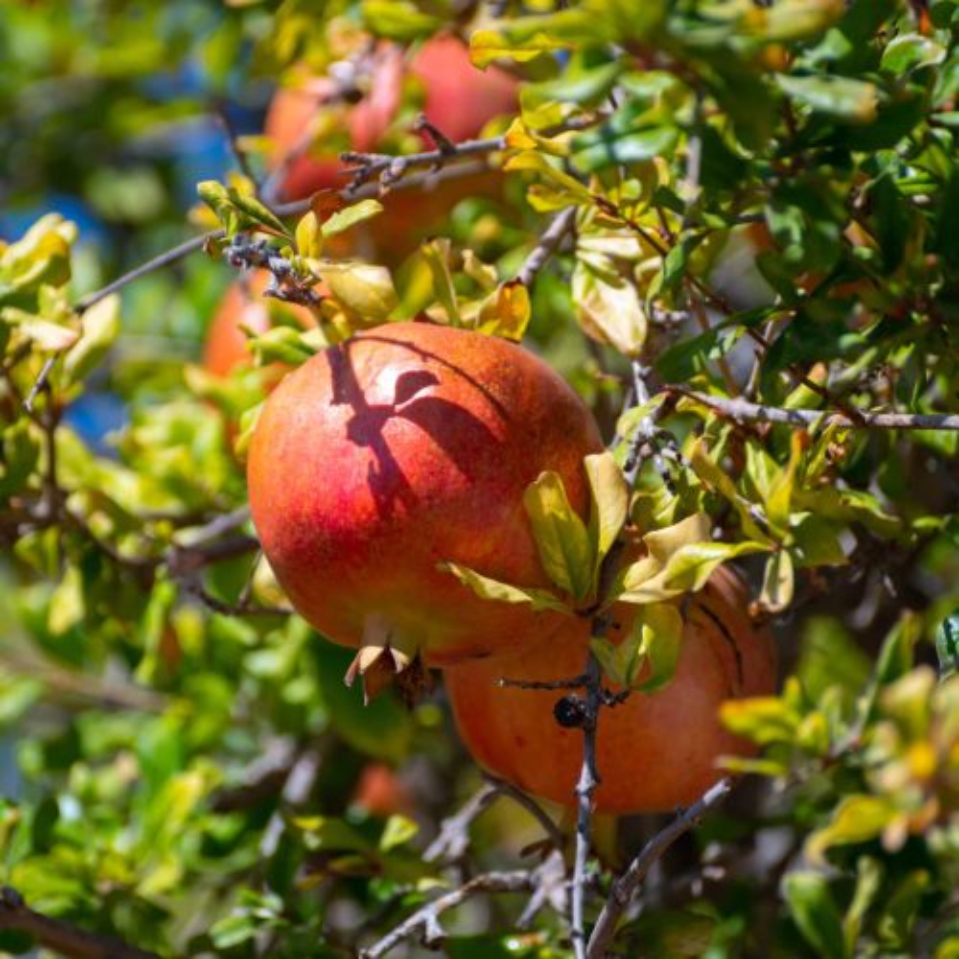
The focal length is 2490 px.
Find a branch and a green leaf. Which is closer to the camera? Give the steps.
Branch: pixel (279, 211), depth ≈ 72.6 cm
Green leaf: pixel (605, 505), depth ≈ 60.1 cm
Compare the depths: 60.1 < 72.6
Closer: green leaf
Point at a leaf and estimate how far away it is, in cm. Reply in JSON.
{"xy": [503, 589], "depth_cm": 58.4}
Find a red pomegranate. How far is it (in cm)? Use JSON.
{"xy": [413, 488], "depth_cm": 58.5}
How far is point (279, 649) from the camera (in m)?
0.895
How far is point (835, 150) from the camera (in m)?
0.564
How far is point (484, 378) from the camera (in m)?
0.604
